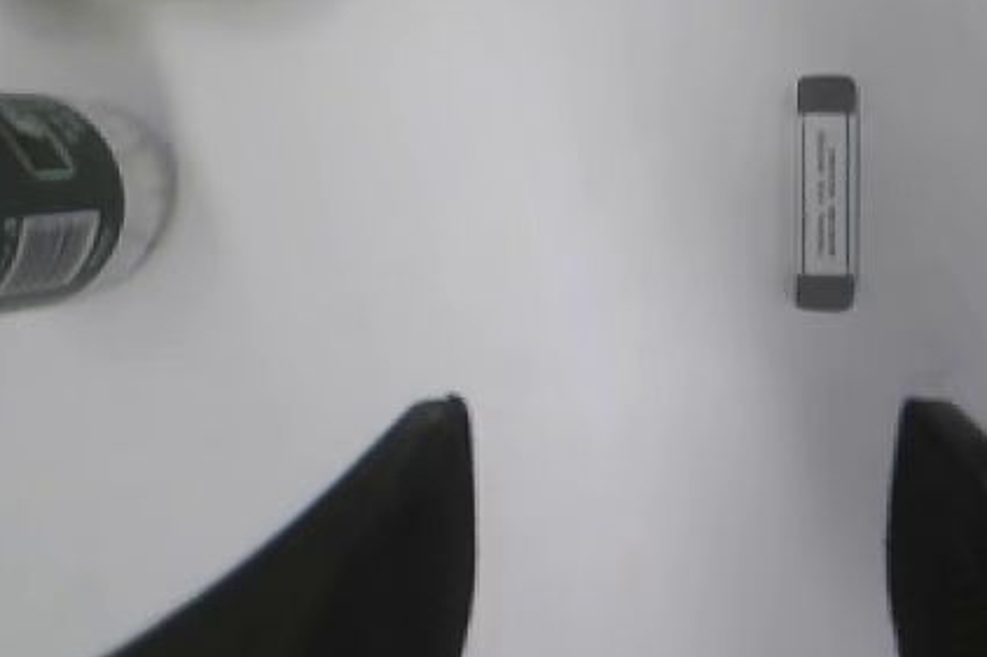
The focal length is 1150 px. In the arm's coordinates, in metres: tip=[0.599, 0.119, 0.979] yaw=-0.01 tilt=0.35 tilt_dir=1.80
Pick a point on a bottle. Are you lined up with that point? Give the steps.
Bottle: pixel (36, 195)
Spot straight below the gripper: (728, 286)
Offset right in the image ≈ -0.157 m
Offset up in the image ≈ 0.026 m
Image right, in the arm's axes = (cos(yaw), sin(yaw)) = (cos(-0.01), sin(-0.01)) = (1.000, -0.010)
Image up, in the arm's axes = (-sin(yaw), cos(yaw)) = (0.010, 1.000)
Move = offset right × image right + offset up × image up = -0.157 × (1.000, -0.010) + 0.026 × (0.010, 1.000) = (-0.157, 0.028) m
Target = tip + move = (0.599, 0.119) + (-0.157, 0.028) = (0.442, 0.147) m
Length of the move = √((-0.157)² + 0.028²) = 0.159 m
Lined up (within 0.02 m)? 0.159 ≥ 0.02, so no
